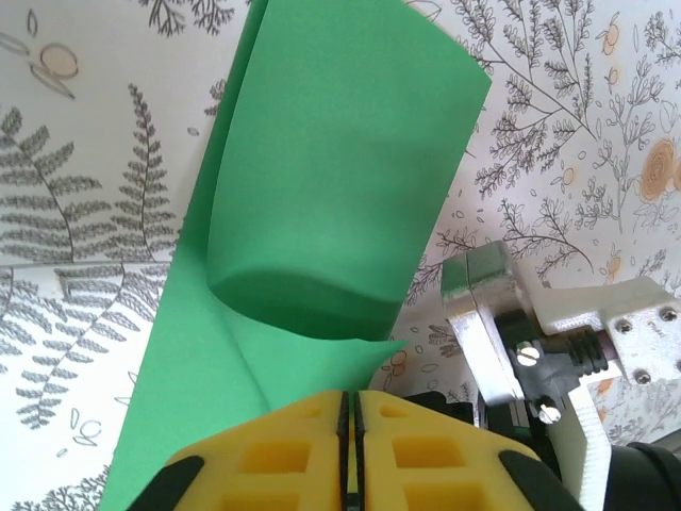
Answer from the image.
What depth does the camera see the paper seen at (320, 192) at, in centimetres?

around 14 centimetres

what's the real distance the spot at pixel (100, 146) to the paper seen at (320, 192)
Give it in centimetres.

around 7 centimetres

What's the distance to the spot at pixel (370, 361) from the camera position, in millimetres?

around 159 millimetres

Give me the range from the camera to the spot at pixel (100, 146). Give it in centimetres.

around 11 centimetres

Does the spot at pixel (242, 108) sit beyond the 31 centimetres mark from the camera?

nope

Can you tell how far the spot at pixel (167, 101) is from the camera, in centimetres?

around 11 centimetres

